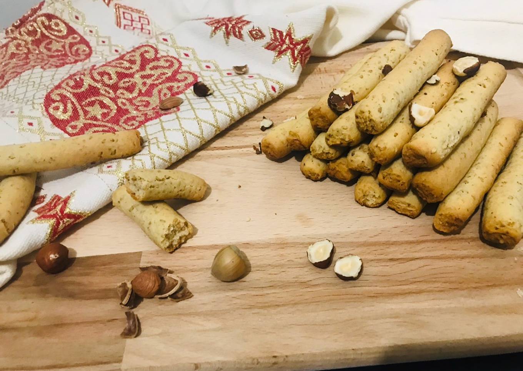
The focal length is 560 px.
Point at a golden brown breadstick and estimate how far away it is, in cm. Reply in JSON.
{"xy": [298, 127], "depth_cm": 34.6}
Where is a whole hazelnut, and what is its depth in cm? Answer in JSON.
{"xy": [53, 258], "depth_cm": 30.5}
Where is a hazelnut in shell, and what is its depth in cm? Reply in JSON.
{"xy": [228, 264], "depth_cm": 29.6}
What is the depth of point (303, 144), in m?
0.346
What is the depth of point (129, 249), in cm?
32.1
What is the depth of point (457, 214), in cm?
29.6
